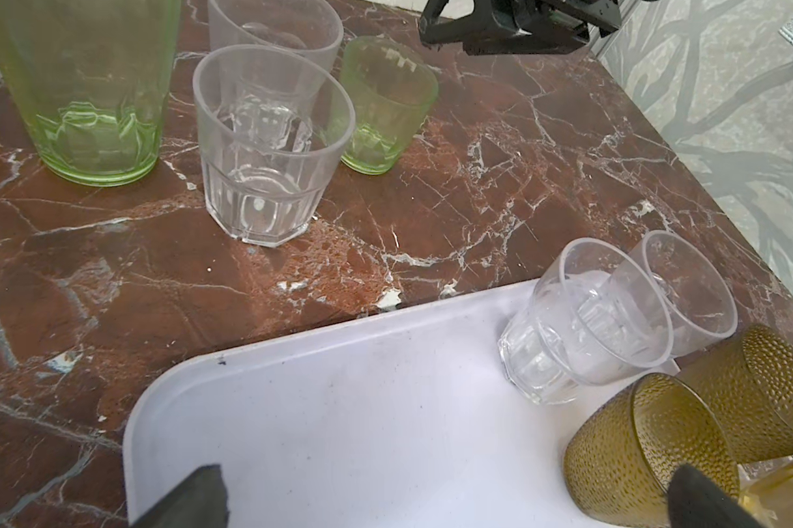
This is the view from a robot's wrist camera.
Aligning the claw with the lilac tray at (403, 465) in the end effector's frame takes 2.5 cm to the left and 12.8 cm down.
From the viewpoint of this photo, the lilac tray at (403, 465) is 24.8 cm away.
